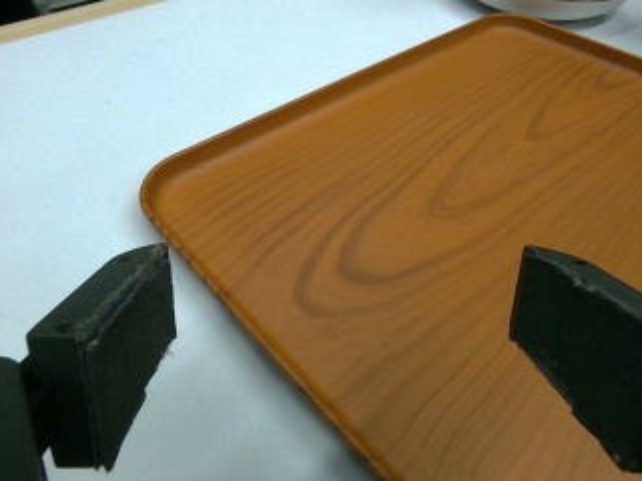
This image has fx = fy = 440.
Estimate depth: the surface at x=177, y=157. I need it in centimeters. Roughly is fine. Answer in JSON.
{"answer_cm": 25}

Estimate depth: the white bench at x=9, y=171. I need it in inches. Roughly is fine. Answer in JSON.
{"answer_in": 10}

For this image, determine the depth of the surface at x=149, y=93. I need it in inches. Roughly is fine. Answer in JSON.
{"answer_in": 12}

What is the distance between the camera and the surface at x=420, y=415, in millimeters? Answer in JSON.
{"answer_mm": 170}

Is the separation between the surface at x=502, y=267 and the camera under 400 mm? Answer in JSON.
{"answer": true}

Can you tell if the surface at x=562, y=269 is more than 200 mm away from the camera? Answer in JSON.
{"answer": false}

